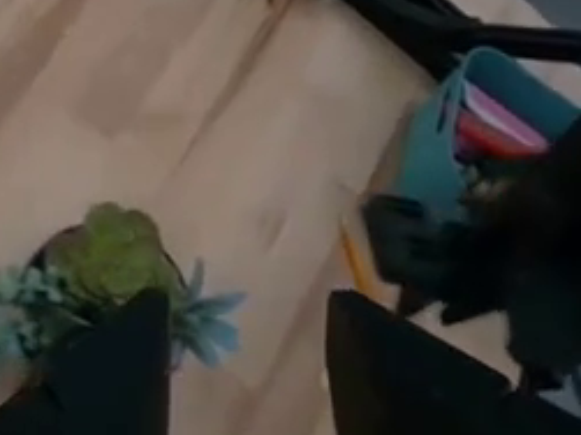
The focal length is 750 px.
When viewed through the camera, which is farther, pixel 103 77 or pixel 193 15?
pixel 193 15

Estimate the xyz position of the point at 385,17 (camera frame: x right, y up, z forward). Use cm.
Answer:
(8.4, 18.2, 69.2)

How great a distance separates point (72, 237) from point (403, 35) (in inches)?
16.03

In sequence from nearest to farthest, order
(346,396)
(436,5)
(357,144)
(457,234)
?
(346,396), (457,234), (357,144), (436,5)

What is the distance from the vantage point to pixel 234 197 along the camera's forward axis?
559mm

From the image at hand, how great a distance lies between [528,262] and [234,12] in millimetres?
319

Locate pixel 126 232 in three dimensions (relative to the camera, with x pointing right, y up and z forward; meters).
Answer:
(-0.093, -0.008, 0.416)

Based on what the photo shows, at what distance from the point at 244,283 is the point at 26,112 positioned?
19.4cm

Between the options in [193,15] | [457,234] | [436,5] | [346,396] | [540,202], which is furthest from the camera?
[436,5]

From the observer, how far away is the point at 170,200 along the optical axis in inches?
20.79

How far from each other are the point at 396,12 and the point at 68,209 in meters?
0.36

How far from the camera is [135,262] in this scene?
1.353 ft

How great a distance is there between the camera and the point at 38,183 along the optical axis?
47.8 centimetres

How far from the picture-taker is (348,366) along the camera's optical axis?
0.319ft

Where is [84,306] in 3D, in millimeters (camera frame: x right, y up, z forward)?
(-110, -47, 390)

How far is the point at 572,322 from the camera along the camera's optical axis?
41.9cm

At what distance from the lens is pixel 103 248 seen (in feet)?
1.33

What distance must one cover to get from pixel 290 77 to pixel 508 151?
0.18m

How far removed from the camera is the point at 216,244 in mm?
537

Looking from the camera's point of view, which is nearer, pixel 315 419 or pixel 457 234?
pixel 457 234

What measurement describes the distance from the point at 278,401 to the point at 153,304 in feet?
1.45

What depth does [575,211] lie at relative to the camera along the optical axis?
41.4 cm

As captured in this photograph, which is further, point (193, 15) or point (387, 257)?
point (193, 15)
